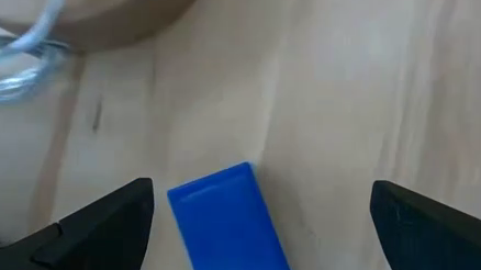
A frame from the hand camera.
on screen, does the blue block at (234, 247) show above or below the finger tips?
below

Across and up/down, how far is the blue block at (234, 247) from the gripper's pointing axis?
0.9 centimeters left, 2.7 centimeters down

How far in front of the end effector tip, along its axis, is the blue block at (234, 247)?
1.3 centimeters

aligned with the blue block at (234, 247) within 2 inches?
yes

